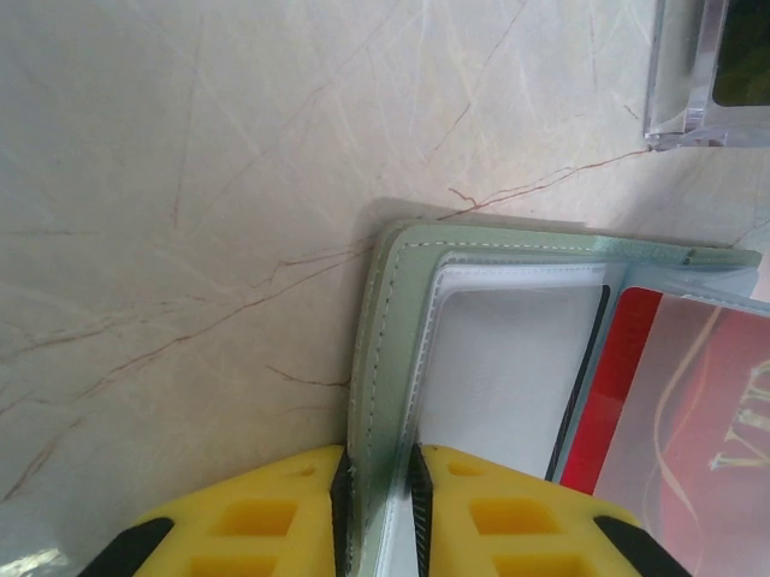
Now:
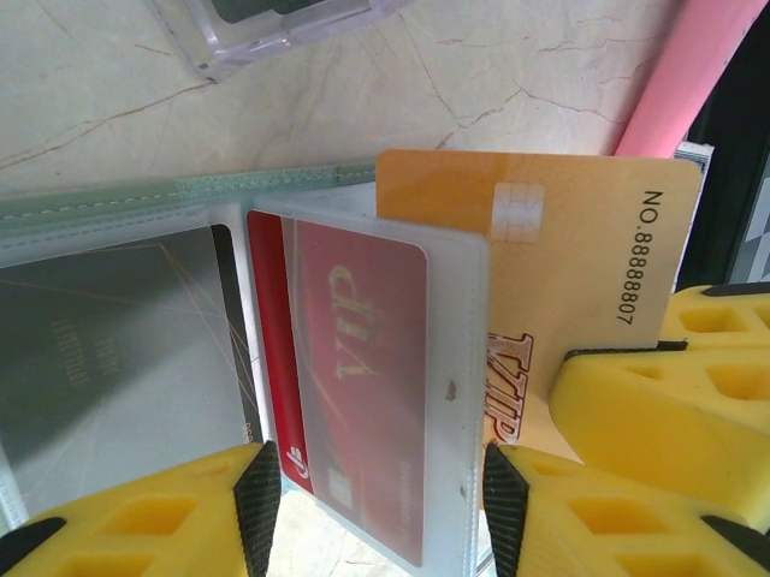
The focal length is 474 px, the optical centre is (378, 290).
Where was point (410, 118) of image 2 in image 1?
[731, 212]
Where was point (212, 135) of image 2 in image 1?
[625, 199]
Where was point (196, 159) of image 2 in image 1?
[607, 218]
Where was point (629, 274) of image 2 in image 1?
out of view
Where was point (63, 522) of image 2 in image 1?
on the gripper
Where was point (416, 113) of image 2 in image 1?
[737, 209]
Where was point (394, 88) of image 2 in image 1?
[735, 182]
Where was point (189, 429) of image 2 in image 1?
hidden
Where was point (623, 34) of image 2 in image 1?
out of view
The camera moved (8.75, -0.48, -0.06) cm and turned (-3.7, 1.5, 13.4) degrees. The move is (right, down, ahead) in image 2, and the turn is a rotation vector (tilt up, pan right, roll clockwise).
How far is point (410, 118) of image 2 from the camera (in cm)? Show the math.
Same point in image 1: (731, 212)
Lens distortion: small
Without the rotation = (731, 212) rotated by (3.7, -1.5, -13.4) degrees = (687, 103)
Parallax in x = 687 - 410 = 277 px
Pixels from centre = 687 - 378 = 309 px
Depth = (focal length × move right - pixels from centre × move ahead) / parallax = (474 × 8.75 - 309 × (-0.06)) / 277 = (4147.5 - (-18.54)) / 277 = 4166.04 / 277 = 15.0 cm
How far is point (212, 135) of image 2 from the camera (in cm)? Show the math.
Same point in image 1: (625, 199)
Lens distortion: small
Without the rotation = (625, 199) rotated by (3.7, -1.5, -13.4) degrees = (583, 114)
Parallax in x = 583 - 212 = 371 px
Pixels from centre = 583 - 378 = 205 px
Depth = (focal length × move right - pixels from centre × move ahead) / parallax = (474 × 8.75 - 205 × (-0.06)) / 371 = (4147.5 - (-12.3)) / 371 = 4159.8 / 371 = 11.2 cm
